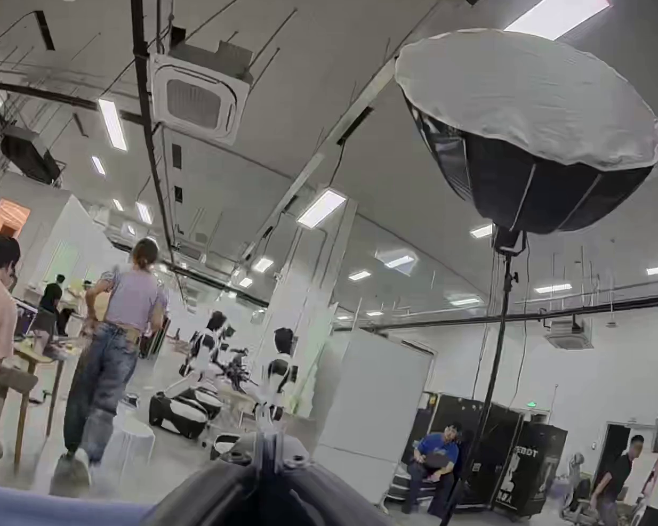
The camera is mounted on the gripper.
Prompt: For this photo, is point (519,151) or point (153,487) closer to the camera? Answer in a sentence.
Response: Between point (519,151) and point (153,487), the one that comes first in depth is point (519,151).

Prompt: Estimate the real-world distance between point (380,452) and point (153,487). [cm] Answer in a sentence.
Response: The Euclidean distance from point (380,452) to point (153,487) measures 218cm.

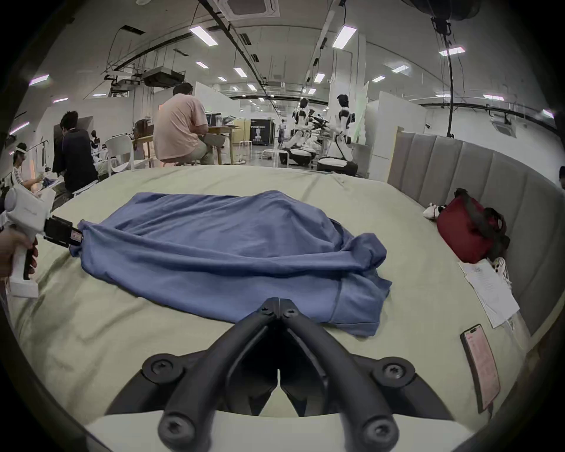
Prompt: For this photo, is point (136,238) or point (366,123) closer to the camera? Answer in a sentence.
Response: Between point (136,238) and point (366,123), the one that comes first in depth is point (136,238).

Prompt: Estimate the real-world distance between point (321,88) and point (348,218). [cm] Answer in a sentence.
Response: The Euclidean distance from point (321,88) to point (348,218) measures 792cm.

